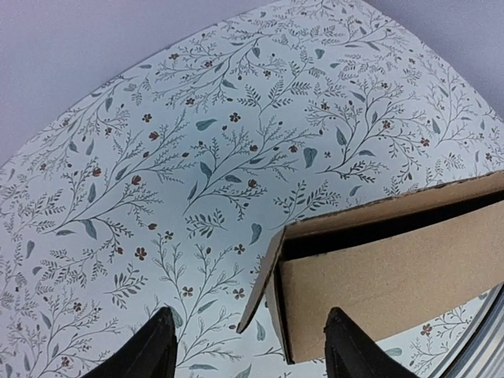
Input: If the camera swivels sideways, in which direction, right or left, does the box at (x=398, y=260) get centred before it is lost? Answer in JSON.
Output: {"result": "right"}
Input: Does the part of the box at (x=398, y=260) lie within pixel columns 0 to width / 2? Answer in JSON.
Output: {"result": "no"}
